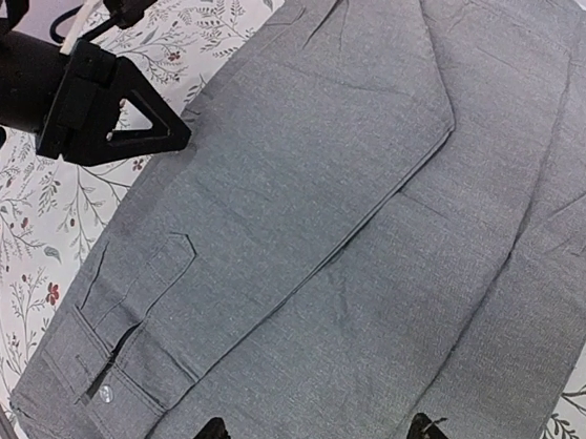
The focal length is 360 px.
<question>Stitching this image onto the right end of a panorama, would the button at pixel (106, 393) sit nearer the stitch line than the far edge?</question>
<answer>yes</answer>
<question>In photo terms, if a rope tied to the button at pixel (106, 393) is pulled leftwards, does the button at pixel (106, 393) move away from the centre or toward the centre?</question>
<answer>away from the centre</answer>
